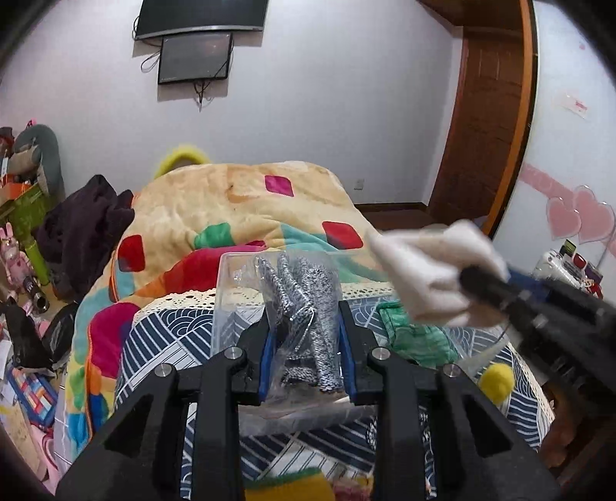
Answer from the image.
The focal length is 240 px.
Given 200 mm, is the colourful blanket near [239, 208] nearer the camera than that? Yes or no?
=> No
Tell me the distance from the camera to the green cloth near [416, 343]. Answer in millimeters.
=> 207
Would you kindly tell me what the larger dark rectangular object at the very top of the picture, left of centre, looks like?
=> It looks like a dark flat screen mounted on the wall.
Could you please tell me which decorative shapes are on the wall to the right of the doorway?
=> Pink hearts
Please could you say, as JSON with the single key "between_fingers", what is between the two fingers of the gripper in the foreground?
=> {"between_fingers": "clear plastic bag with a speckled grey item inside"}
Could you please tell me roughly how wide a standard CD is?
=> A standard CD is about 12 centimetres across.
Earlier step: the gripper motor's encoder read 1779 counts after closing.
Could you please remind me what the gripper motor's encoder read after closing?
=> 1779 counts
